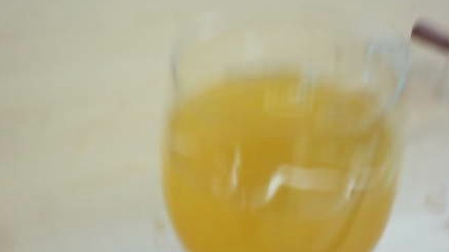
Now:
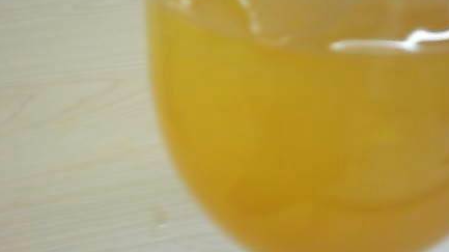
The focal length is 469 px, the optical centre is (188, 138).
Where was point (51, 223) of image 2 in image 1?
[69, 229]
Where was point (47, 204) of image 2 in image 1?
[65, 213]
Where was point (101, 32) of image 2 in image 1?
[105, 46]
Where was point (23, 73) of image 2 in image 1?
[37, 87]
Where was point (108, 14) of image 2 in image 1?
[111, 27]
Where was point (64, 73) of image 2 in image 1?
[74, 88]
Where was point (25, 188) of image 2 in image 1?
[46, 198]
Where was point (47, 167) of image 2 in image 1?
[63, 179]
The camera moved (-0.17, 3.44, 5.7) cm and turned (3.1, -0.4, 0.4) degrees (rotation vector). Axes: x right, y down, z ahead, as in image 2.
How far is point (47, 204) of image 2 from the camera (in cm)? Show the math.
In image 1: (65, 213)
Lens distortion: small
With the camera's turn undone = (65, 213) rotated by (-3.1, 0.4, -0.4) degrees = (68, 240)
Disparity in y = 240 - 204 = 36 px
Pixels from centre = 240 - 138 = 102 px
Depth = (focal length * move down - pixels from centre * move ahead) / disparity = (469 * 3.44 - 102 * 5.7) / 36 = (1613.36 - 581.4) / 36 = 1031.96 / 36 = 28.7 cm
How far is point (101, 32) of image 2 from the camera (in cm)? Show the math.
In image 1: (105, 46)
Lens distortion: small
With the camera's turn undone = (105, 46) rotated by (-3.1, 0.4, -0.4) degrees = (109, 73)
Disparity in y = 73 - 32 = 41 px
Pixels from centre = 73 - 138 = -65 px
Depth = (focal length * move down - pixels from centre * move ahead) / disparity = (469 * 3.44 - (-65) * 5.7) / 41 = (1613.36 - (-370.5)) / 41 = 1983.86 / 41 = 48.4 cm
